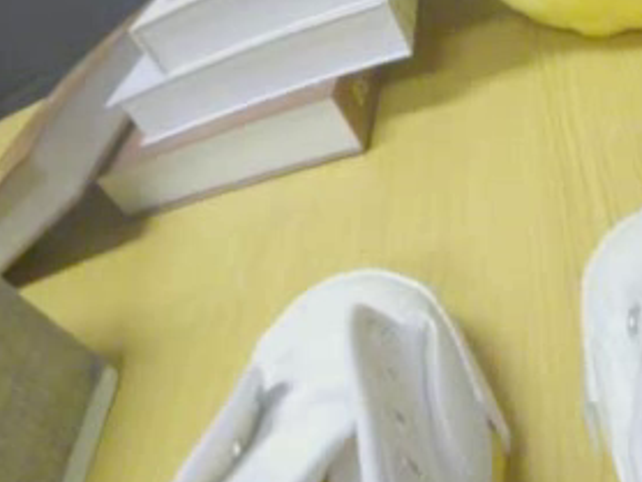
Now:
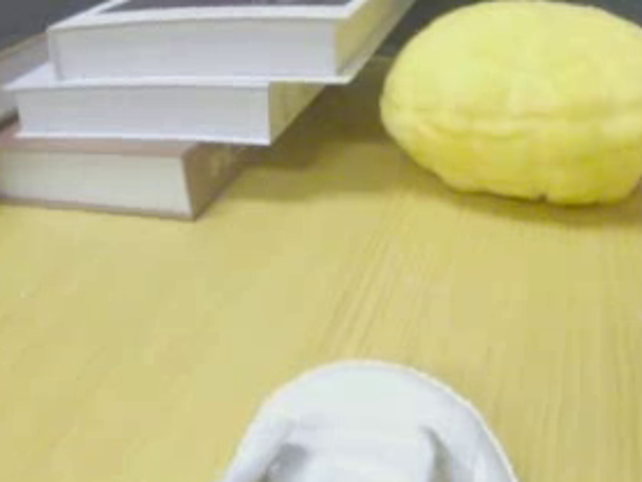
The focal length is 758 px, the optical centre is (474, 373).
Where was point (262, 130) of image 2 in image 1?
[399, 43]
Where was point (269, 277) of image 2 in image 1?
[478, 172]
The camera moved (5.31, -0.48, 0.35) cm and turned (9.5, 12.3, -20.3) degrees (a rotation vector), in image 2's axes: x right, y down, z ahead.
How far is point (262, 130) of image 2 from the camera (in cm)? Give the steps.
Same point in image 1: (399, 43)
Lens distortion: too large to triangulate
Estimated depth ≈ 36.7 cm
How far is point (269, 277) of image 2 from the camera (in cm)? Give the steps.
Same point in image 1: (478, 172)
Lens distortion: too large to triangulate
Estimated depth ≈ 34.9 cm
